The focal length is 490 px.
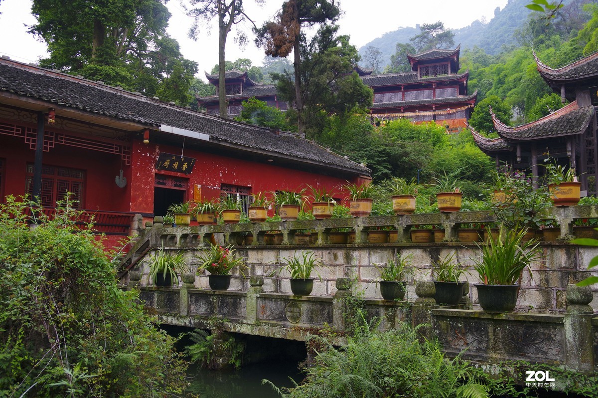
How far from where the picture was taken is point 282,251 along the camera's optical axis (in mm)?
8859

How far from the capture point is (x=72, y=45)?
2162cm

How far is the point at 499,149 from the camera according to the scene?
1838cm

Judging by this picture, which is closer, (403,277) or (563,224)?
(563,224)

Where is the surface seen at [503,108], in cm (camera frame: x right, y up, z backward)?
(1187, 526, -2859)

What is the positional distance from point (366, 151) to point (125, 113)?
11736 mm

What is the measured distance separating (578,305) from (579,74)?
14547 millimetres

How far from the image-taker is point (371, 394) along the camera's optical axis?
461cm

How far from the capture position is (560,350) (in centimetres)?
461

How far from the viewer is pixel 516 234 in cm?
616

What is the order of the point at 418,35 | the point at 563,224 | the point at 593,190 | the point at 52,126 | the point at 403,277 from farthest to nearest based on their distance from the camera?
the point at 418,35, the point at 593,190, the point at 52,126, the point at 403,277, the point at 563,224

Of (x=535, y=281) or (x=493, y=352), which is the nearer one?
(x=493, y=352)

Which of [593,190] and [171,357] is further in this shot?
[593,190]

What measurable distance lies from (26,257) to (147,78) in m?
20.4

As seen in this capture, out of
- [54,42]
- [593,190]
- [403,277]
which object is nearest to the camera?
[403,277]

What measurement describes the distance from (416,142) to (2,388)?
1984 centimetres

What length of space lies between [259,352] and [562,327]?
16.9 feet

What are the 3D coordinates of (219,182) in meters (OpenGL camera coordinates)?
(-2.35, 0.49, -14.55)

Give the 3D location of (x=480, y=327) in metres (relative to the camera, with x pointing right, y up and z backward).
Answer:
(1.87, -1.33, -5.08)

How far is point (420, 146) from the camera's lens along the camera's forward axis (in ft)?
69.7

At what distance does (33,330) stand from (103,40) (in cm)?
2047

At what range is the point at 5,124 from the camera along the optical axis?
10.8 metres

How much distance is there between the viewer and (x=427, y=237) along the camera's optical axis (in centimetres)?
745
